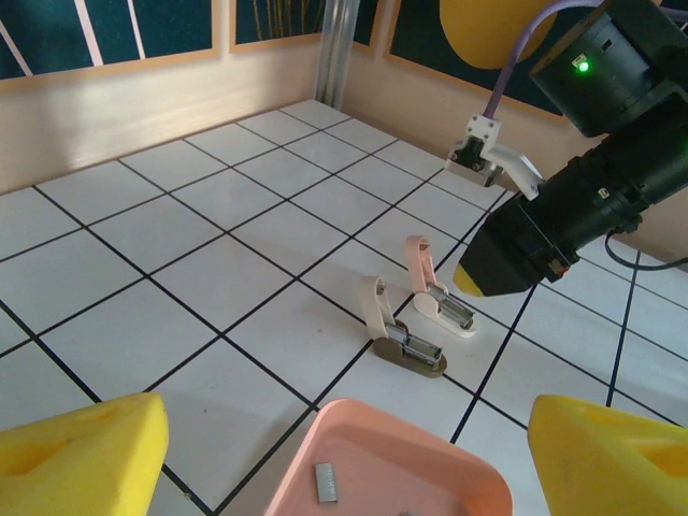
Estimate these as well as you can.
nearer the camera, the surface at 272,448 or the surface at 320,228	the surface at 272,448
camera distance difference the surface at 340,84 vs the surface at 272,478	53 cm
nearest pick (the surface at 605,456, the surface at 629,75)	the surface at 605,456
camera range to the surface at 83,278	38 cm
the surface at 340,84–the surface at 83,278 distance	60 cm
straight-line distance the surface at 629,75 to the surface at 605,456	26 cm
